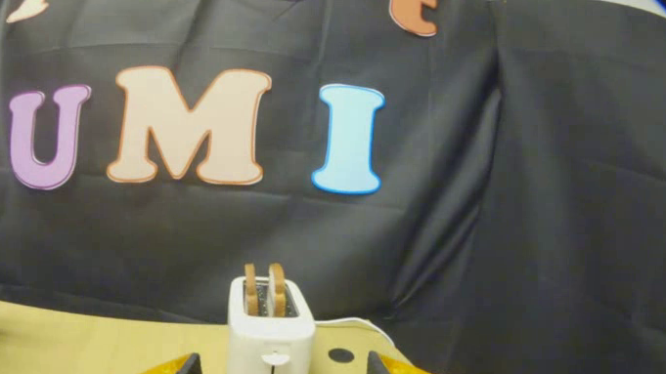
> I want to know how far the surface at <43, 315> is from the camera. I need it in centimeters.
~41.0 cm.
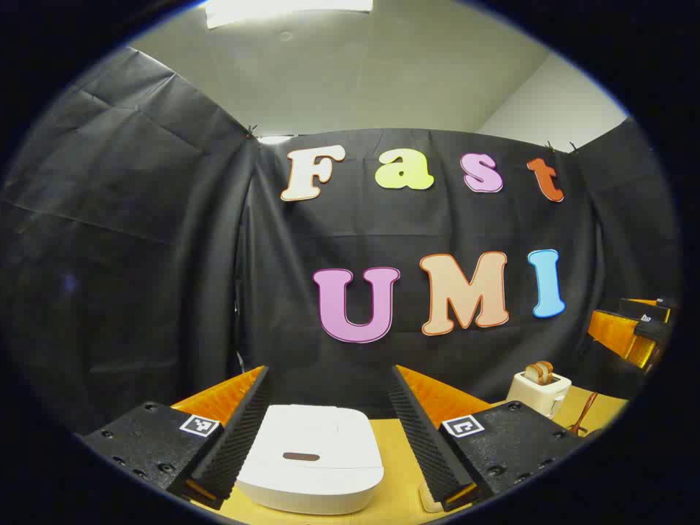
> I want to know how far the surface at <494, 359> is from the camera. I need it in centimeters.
~64.5 cm.
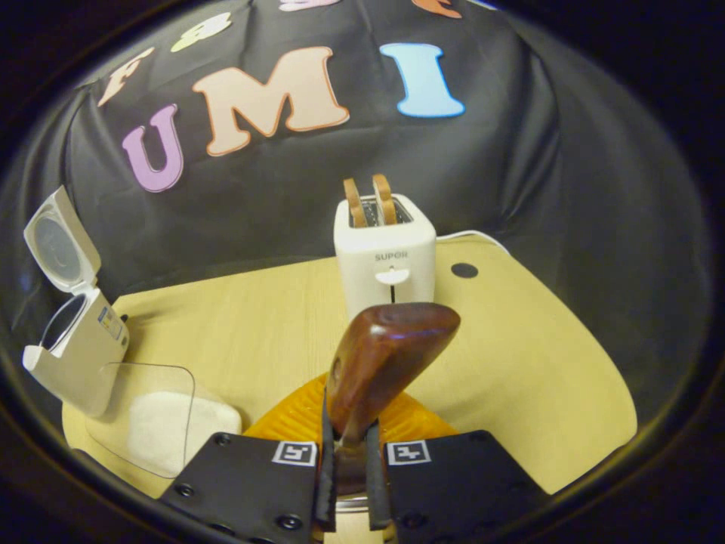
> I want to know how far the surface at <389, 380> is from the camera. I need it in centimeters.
~6.9 cm.
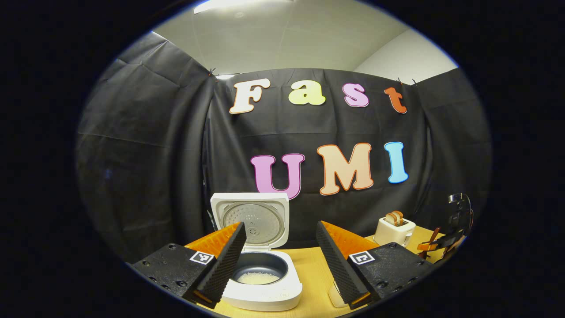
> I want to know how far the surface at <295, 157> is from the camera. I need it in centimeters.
~74.2 cm.
